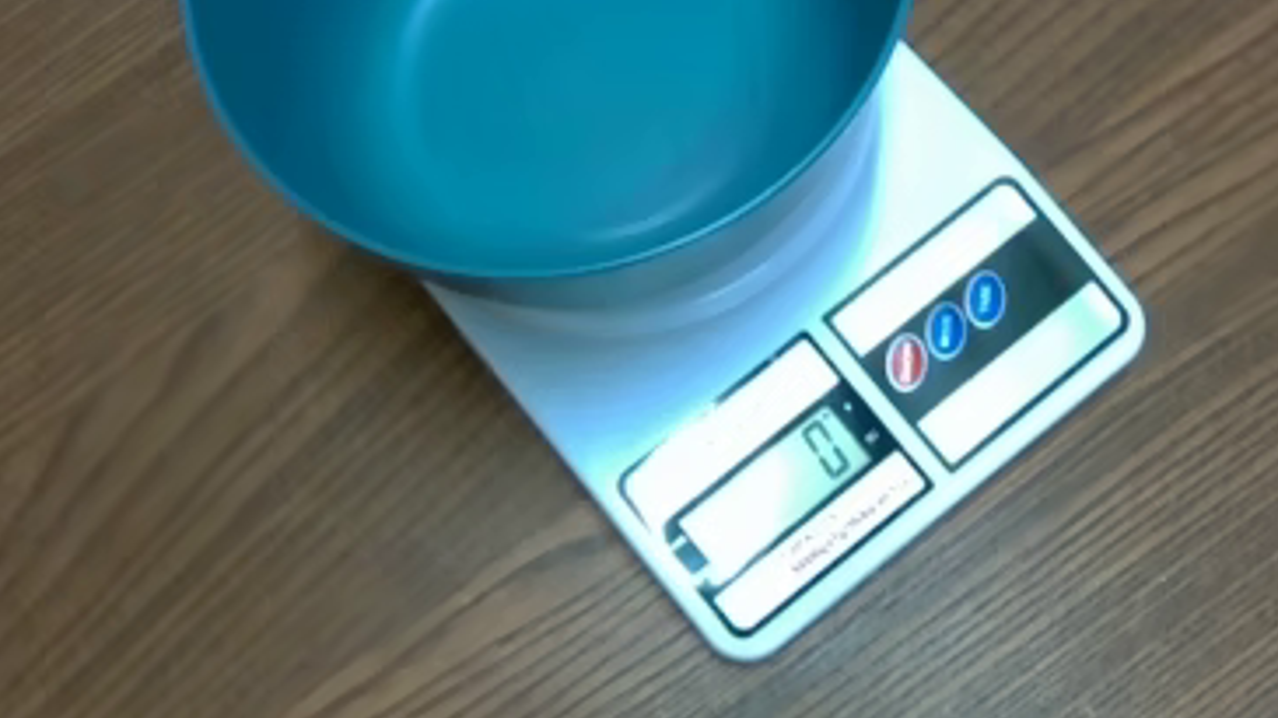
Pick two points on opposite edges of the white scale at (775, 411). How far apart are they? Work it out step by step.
Real size ≈ 15.0 cm
Edges: (585, 483), (1003, 148)
Apparent size = √((1003 - 585)² + (483 - 148)²) = 536 px
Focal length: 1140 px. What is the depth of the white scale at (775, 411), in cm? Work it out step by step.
Depth = focal length × real size / apparent size = 1140 × 15.0 / 536 = 31.9 cm
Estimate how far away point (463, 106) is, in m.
0.31
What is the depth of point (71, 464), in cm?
34.1
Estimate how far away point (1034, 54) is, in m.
0.35
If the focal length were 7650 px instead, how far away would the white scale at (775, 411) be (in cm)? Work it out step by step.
Depth = focal length × real size / apparent size = 7650 × 15.0 / 536 = 214.1 cm
